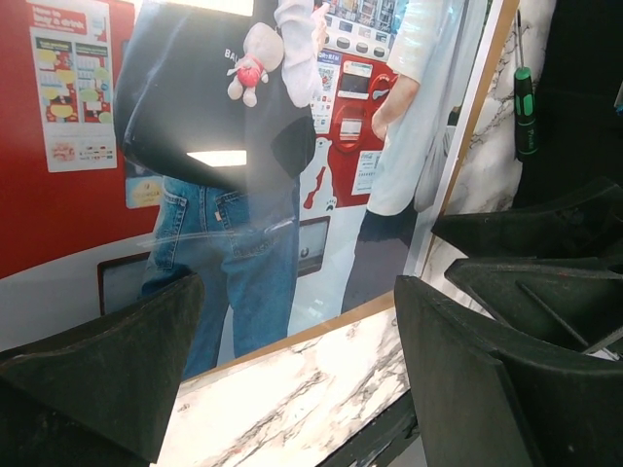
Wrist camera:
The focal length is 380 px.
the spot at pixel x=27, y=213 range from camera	10.4 centimetres.
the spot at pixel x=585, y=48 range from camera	27.4 centimetres.
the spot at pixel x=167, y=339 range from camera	11.9 centimetres.
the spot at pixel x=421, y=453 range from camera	55.2 centimetres.
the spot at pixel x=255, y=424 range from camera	23.0 centimetres.
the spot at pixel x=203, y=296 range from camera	15.8 centimetres.
